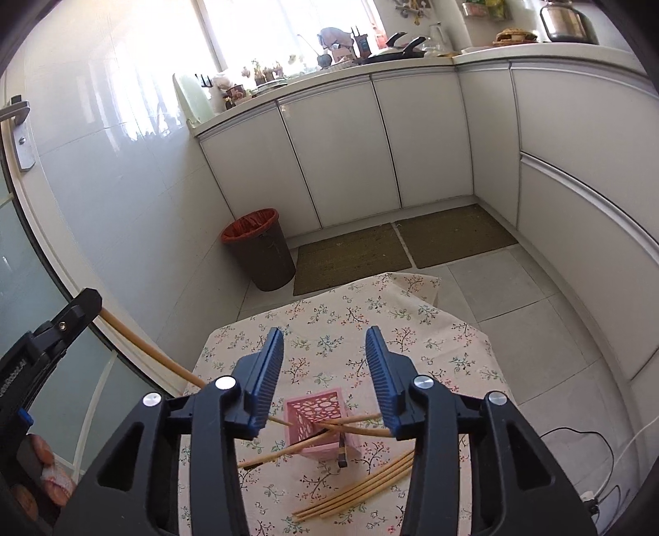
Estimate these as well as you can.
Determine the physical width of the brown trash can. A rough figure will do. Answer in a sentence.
I'd put it at 219 mm.
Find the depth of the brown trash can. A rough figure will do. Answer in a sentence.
That's 953 mm.
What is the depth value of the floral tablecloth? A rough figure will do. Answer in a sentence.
It's roughly 492 mm from the lens.
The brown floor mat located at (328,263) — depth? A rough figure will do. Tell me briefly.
1148 mm from the camera.
